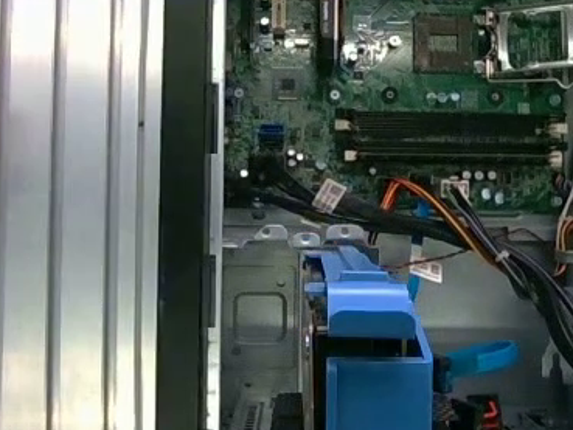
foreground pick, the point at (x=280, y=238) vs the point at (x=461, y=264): the point at (x=280, y=238)
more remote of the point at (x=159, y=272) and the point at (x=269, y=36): the point at (x=269, y=36)
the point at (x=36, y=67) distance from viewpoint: 44.8 cm
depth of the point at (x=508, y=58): 41.9 cm
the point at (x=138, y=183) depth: 44.7 cm
